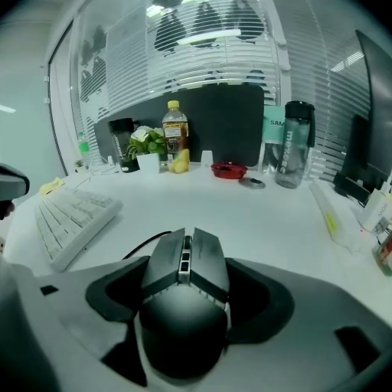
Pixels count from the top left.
1. From where this photo was taken, how far away is the surface at (213, 285)?
71 mm
2. Checking: how far is the surface at (102, 184) from my camera right now?
318 mm
3. Which has more distance from the camera: the surface at (227, 148) or the surface at (174, 201)?
The surface at (227, 148)
4. Tell me how far into the scene the surface at (142, 118) sits, measured from the camera.
359 mm
